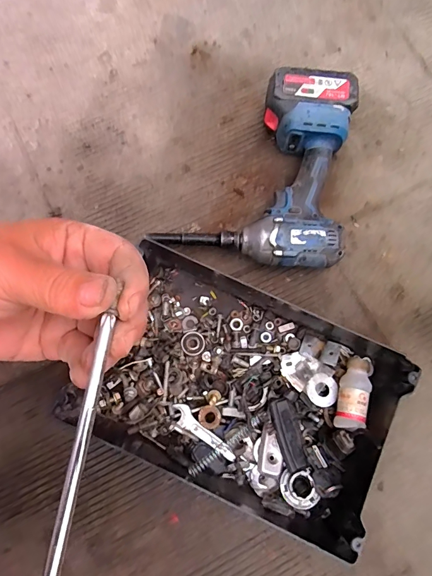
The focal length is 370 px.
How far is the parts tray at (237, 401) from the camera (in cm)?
43.4
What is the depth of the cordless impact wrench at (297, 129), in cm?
48.6
